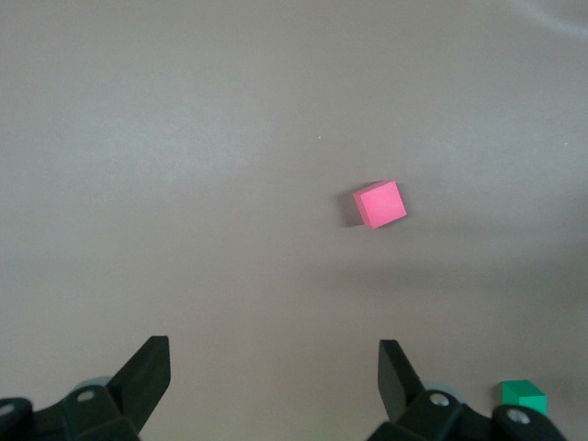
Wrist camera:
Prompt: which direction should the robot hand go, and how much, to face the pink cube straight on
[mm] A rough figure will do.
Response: 143 millimetres to the right, 56 millimetres up

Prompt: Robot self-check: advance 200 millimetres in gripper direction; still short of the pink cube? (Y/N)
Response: Y

